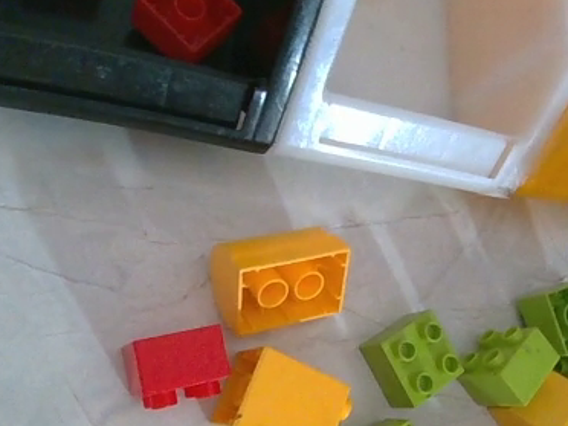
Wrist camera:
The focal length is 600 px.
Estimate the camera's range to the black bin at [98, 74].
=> About 213 millimetres.
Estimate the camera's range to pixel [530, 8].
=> About 279 millimetres.
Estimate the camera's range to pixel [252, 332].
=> About 230 millimetres.
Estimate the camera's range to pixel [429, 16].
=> About 334 millimetres.
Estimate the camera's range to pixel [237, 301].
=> About 220 millimetres.
